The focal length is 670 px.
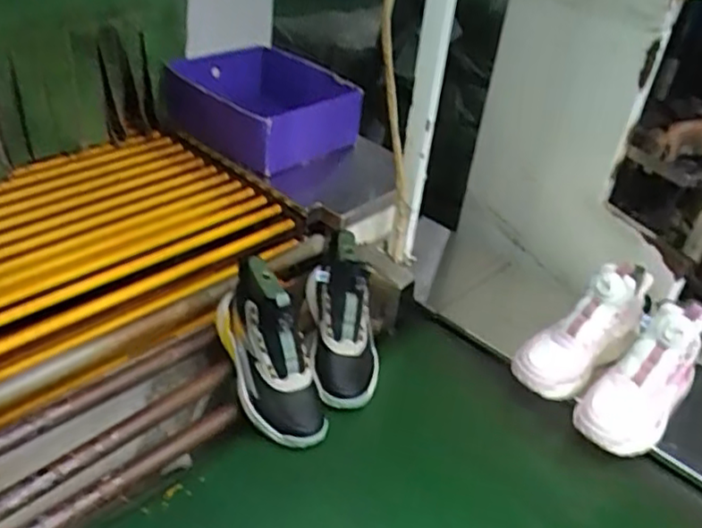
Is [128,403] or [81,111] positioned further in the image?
[81,111]

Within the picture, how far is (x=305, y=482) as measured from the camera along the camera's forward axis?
2.860 feet

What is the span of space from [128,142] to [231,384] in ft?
1.83

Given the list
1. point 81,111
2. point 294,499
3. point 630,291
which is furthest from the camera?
point 81,111

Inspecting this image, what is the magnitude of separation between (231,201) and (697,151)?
79.4cm

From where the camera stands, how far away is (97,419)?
949mm

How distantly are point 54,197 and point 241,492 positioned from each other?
2.077 ft

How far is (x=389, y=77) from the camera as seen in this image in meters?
1.11

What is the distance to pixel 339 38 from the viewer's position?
240.1cm

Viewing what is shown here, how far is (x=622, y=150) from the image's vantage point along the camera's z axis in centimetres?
106.6

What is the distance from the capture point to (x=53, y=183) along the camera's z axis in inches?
45.99

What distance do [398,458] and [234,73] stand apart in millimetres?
843

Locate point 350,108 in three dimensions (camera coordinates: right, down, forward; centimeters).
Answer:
(-0.2, -27.5, 118.7)

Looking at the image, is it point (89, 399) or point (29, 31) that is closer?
point (89, 399)

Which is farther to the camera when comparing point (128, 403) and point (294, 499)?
point (128, 403)

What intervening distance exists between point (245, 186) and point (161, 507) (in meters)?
0.59

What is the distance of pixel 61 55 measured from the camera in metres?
1.11

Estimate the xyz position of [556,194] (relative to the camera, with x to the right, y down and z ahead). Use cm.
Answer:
(42.5, -14.4, 139.4)

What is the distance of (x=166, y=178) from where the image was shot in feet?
4.01

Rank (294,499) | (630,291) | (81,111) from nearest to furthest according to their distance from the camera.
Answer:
(294,499)
(630,291)
(81,111)

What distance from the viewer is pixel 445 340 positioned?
1.06 meters

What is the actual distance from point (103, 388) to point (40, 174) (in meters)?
0.46

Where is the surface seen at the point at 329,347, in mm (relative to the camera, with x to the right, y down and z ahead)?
(-31, 120, 967)
